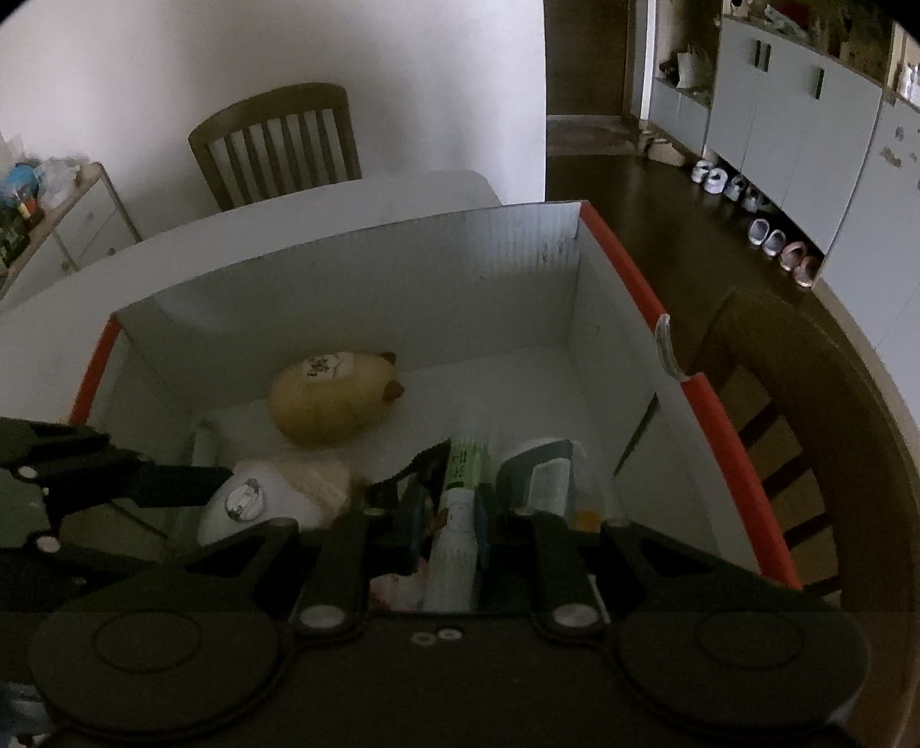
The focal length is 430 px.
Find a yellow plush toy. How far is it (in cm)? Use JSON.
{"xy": [324, 398], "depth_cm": 22.0}
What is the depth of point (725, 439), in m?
0.12
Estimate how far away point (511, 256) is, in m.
0.22
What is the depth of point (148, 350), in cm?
21.8
